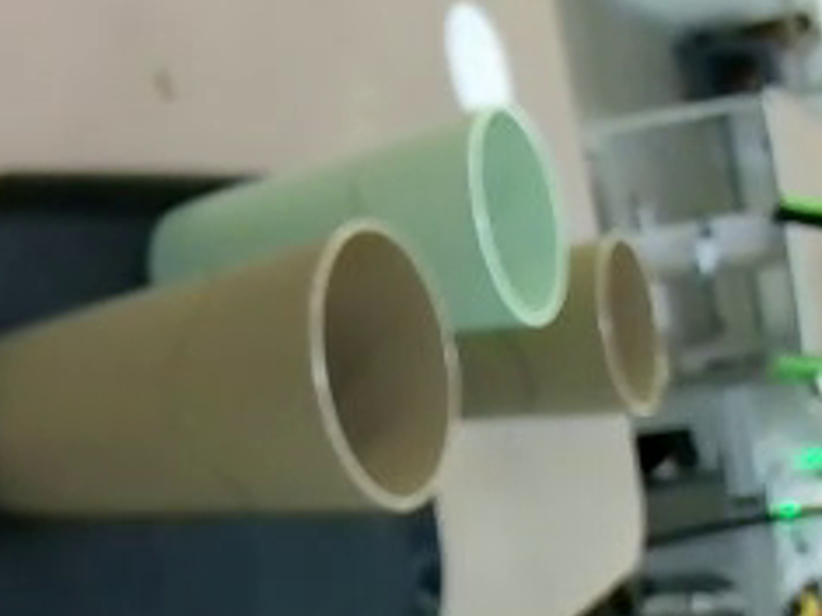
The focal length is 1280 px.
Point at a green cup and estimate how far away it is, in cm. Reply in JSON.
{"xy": [466, 194], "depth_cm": 44.7}
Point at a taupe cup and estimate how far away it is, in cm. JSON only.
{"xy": [288, 379], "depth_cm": 34.8}
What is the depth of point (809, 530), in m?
2.26
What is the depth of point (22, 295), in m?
0.47
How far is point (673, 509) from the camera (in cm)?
238.5
